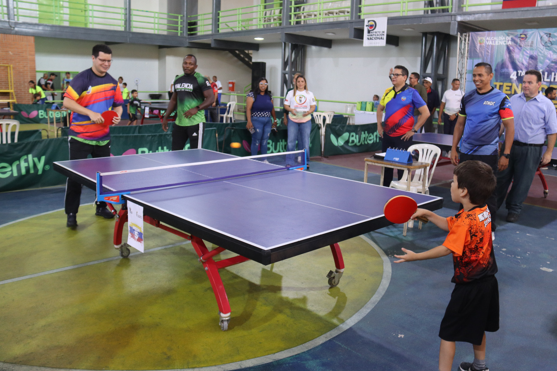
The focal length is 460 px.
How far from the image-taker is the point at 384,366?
8.64ft

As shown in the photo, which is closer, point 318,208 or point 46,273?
point 318,208

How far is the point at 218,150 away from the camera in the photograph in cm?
902

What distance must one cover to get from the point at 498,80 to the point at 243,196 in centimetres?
987

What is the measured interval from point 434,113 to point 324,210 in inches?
447

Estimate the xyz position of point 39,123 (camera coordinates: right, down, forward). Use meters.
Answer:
(-8.24, -2.13, 15.91)

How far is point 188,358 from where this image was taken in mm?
2668

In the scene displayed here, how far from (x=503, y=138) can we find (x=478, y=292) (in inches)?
223

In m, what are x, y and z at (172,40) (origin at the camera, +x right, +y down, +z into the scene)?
(-4.72, -6.46, 20.58)

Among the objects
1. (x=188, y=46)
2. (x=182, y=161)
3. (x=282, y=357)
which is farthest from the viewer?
(x=188, y=46)

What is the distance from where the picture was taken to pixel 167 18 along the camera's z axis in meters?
20.4

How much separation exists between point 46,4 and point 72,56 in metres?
3.87

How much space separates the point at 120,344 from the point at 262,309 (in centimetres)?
100

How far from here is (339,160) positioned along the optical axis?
33.6 ft

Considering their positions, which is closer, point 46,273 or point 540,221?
point 46,273

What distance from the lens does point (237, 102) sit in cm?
2436

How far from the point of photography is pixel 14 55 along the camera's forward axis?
57.7ft

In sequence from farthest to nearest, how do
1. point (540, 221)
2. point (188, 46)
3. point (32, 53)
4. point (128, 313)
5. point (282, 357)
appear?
point (188, 46)
point (32, 53)
point (540, 221)
point (128, 313)
point (282, 357)

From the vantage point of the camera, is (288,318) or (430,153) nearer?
(288,318)

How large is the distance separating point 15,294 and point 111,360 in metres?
1.28

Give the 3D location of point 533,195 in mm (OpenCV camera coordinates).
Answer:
(4091, 153, 7379)

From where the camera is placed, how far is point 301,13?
15.4 meters

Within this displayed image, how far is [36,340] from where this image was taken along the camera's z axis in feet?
9.16
